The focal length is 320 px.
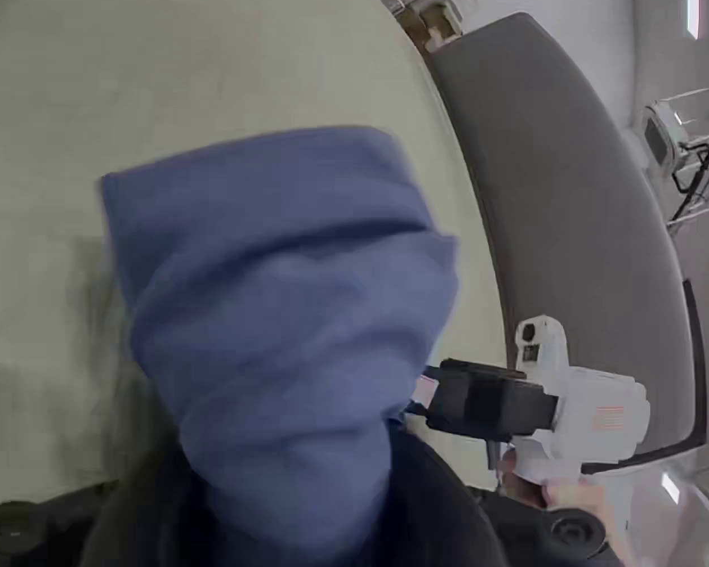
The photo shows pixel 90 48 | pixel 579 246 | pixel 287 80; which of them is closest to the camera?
pixel 90 48

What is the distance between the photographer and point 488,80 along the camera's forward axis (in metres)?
0.918

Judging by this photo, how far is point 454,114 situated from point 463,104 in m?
0.053

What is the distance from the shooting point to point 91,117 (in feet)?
0.281

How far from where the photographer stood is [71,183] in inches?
3.06

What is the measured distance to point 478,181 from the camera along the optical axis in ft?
2.897

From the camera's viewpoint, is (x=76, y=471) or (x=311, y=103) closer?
(x=76, y=471)

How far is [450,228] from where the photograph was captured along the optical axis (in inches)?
19.64

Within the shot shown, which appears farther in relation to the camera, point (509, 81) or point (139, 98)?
point (509, 81)

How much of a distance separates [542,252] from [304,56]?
0.738 meters

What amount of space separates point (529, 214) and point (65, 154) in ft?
3.019

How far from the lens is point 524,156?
2.663ft

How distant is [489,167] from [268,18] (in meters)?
0.822

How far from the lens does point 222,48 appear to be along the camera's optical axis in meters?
0.157

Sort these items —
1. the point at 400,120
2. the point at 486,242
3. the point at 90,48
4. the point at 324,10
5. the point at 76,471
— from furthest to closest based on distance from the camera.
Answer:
the point at 486,242 > the point at 400,120 > the point at 324,10 > the point at 90,48 > the point at 76,471

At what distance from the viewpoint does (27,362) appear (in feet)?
0.186

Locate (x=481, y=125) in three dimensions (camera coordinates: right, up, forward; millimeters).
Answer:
(425, 497, 909)

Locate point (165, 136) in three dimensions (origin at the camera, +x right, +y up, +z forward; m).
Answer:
(-0.083, 0.067, 0.116)

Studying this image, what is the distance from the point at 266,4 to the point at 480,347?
0.554 meters

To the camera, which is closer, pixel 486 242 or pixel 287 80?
pixel 287 80

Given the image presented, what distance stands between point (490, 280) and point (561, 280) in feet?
0.644

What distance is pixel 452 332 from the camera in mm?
396

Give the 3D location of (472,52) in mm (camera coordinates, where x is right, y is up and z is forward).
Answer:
(489, 860, 968)
